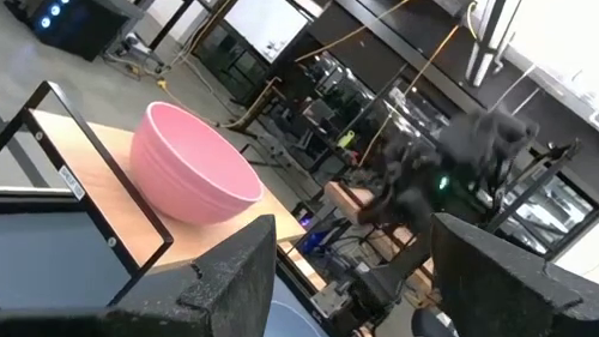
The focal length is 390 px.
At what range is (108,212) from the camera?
13.21 inches

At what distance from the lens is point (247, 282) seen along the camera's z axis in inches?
3.03

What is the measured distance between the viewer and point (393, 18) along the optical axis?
11.456ft

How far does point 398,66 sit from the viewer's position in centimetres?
345.9

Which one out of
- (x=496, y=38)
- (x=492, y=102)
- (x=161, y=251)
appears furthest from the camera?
(x=492, y=102)

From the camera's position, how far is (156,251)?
318 mm

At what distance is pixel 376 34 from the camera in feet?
11.44

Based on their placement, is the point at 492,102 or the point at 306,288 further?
the point at 492,102

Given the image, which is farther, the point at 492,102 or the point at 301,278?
the point at 492,102

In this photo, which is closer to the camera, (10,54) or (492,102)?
(10,54)

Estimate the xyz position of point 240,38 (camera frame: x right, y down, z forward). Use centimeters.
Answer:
(-53.7, -117.6, 354.2)

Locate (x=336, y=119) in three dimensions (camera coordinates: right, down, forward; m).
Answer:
(0.328, -0.439, 3.460)

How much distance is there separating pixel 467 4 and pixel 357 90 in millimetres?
1233

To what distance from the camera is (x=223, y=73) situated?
356.2cm

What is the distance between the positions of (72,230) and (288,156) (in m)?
3.03

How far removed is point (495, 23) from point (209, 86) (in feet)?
8.25

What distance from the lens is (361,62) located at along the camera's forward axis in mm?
3492

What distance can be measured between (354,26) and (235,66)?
3.735 ft

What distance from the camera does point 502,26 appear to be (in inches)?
89.43

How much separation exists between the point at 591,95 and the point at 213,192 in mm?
3765

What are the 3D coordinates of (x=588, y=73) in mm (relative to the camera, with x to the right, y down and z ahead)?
(2307, -755, 2948)

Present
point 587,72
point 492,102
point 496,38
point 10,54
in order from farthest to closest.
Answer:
1. point 492,102
2. point 587,72
3. point 496,38
4. point 10,54

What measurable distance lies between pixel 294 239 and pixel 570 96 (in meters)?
3.55
